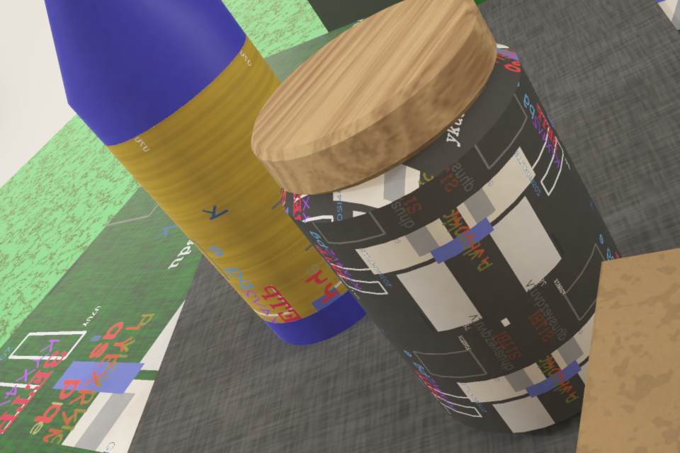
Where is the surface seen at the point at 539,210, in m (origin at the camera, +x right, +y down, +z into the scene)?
(0.049, -0.004, 0.183)

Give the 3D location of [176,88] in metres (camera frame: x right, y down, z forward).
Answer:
(-0.056, -0.047, 0.255)

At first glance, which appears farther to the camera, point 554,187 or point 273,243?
point 273,243

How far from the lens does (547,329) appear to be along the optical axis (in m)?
0.195

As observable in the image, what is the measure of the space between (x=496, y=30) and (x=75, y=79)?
27.7cm

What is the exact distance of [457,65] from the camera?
167 millimetres

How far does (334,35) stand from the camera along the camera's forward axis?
642 millimetres

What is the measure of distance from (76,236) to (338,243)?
3.035 metres

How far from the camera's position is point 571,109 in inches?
13.40

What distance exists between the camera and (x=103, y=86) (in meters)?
0.253

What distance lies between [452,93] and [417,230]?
33 millimetres

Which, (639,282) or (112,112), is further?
(112,112)

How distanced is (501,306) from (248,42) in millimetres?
148

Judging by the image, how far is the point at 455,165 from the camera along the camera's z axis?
0.169m

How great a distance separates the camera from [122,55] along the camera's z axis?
0.819ft

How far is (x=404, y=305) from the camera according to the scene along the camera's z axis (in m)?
0.193
